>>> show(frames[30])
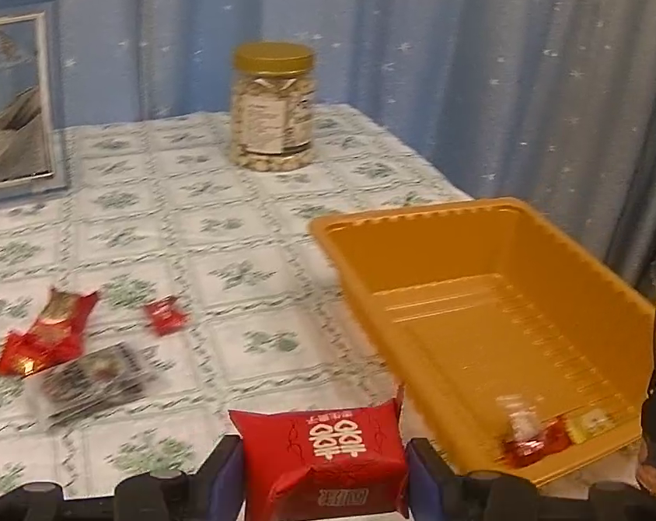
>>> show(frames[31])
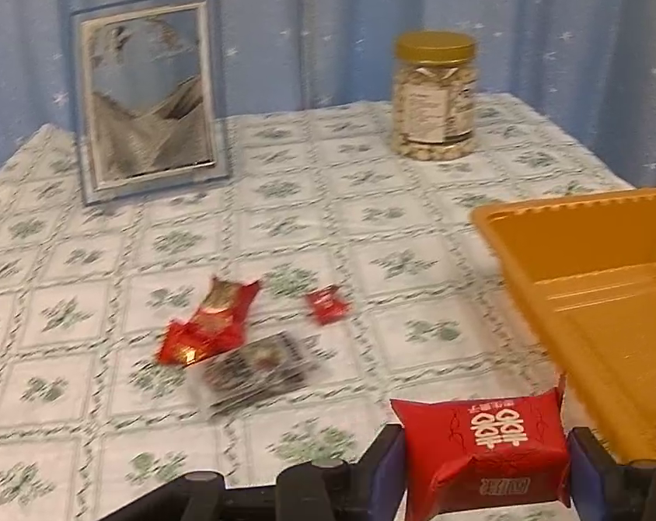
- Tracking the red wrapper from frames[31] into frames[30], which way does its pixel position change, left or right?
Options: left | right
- left
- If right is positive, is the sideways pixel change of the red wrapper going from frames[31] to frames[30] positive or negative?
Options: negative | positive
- negative
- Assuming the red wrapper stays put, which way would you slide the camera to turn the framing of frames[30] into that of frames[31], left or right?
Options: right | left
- left
